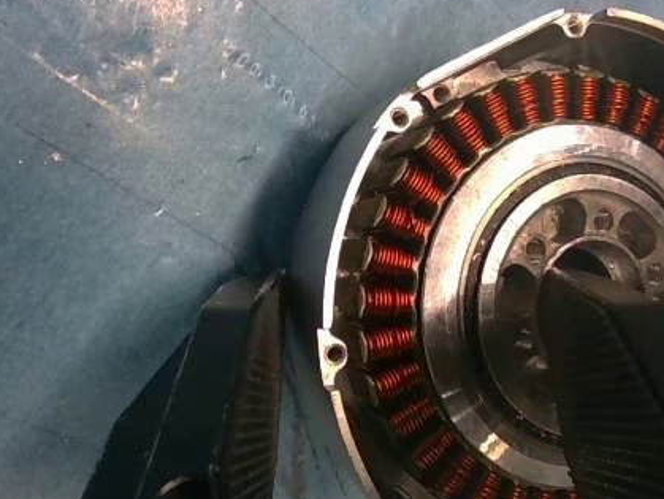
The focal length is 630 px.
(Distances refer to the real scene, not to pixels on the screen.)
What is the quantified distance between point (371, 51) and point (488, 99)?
3.1 centimetres

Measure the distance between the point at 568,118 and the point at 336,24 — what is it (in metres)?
0.046

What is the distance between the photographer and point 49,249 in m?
0.097

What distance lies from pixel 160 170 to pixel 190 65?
0.060 feet

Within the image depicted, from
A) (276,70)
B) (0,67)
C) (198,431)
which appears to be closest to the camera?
(198,431)

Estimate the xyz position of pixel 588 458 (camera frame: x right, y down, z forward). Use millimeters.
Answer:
(35, 28, 84)

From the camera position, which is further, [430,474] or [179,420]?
[430,474]

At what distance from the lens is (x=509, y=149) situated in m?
0.102

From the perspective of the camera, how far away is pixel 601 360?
3.15 inches

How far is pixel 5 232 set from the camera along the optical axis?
94mm

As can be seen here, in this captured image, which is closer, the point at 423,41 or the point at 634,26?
the point at 634,26

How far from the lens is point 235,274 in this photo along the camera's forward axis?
112 millimetres

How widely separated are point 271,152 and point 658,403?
0.073 meters

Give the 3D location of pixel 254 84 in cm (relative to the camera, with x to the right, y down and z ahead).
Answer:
(-1.4, -2.9, 10.9)

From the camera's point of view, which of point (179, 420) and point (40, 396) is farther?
point (40, 396)

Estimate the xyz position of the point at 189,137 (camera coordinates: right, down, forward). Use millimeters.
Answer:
(-24, -19, 105)

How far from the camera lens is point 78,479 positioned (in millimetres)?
105

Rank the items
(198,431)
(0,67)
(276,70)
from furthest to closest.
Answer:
1. (276,70)
2. (0,67)
3. (198,431)

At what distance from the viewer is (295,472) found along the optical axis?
122 millimetres

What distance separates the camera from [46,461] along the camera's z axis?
10.2 cm

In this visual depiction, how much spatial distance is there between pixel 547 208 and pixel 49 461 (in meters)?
0.092

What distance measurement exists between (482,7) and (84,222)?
93 mm

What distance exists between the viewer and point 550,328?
97 mm
